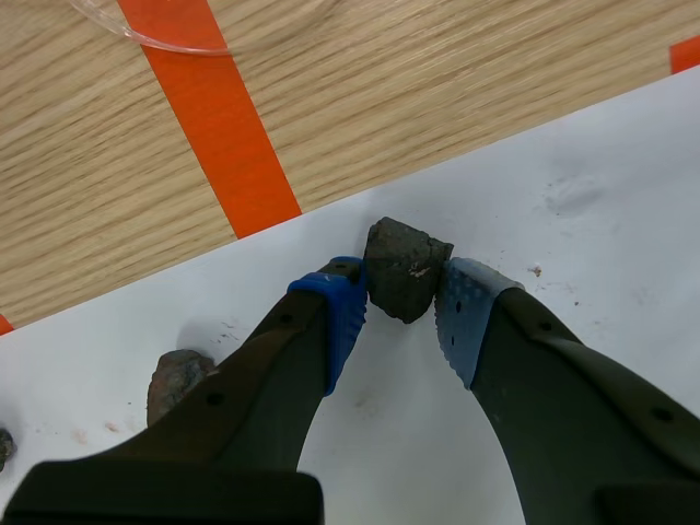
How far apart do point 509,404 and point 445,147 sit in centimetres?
6.7

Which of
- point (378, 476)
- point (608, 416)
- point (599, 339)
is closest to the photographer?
point (608, 416)

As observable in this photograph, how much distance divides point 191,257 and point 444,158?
0.255 ft

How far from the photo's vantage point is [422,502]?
0.156 m

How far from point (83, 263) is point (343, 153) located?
0.282 ft

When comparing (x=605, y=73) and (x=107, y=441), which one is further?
(x=107, y=441)

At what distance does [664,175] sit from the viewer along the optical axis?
11.2cm

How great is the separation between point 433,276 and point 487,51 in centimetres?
6.3

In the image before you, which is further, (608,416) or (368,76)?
(368,76)

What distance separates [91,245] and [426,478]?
134mm

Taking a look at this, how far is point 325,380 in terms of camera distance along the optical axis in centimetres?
12.4

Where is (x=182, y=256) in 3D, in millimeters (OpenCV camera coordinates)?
(-51, -4, 127)

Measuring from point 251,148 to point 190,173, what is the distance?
0.019 metres

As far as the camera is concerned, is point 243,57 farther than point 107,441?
No

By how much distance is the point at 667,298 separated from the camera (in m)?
0.124

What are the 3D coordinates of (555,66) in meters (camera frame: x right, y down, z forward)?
(0.049, -0.050, 0.105)

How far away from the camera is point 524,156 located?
113mm

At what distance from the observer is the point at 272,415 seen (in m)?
0.085

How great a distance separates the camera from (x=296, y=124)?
11.3cm

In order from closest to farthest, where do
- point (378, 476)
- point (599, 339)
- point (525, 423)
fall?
point (525, 423) → point (599, 339) → point (378, 476)

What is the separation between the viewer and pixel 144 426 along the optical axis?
0.150m

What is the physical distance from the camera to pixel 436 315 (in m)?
0.143

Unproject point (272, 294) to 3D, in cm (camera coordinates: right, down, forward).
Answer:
(-2.5, 0.7, 13.0)
